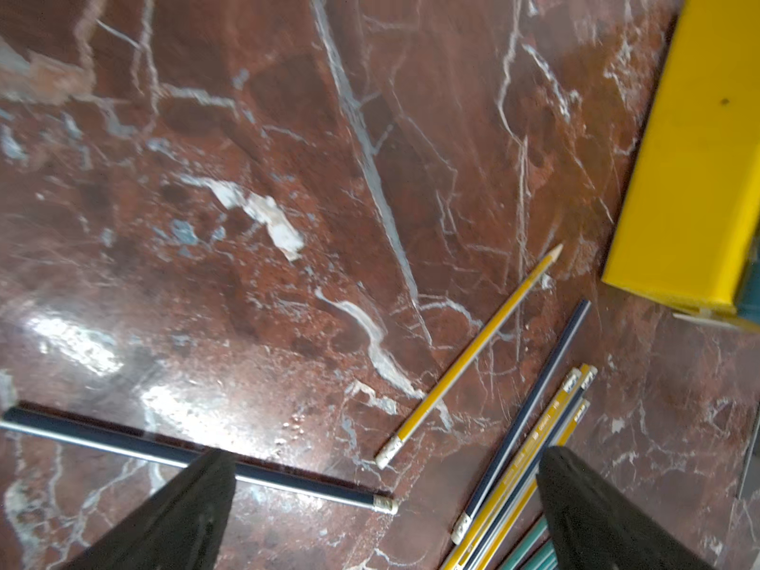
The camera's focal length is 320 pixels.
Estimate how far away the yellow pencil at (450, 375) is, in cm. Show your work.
Real size ≈ 18.0 cm
Edge pixels: (377, 464), (560, 244)
Size in the image = sqrt((560 - 377)^2 + (464 - 244)^2) = 286 px
Depth = focal length * real size / size in the image = 320 * 18.0 / 286 = 20.1 cm
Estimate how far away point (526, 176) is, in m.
0.204
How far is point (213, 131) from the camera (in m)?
0.132
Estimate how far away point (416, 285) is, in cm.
18.4
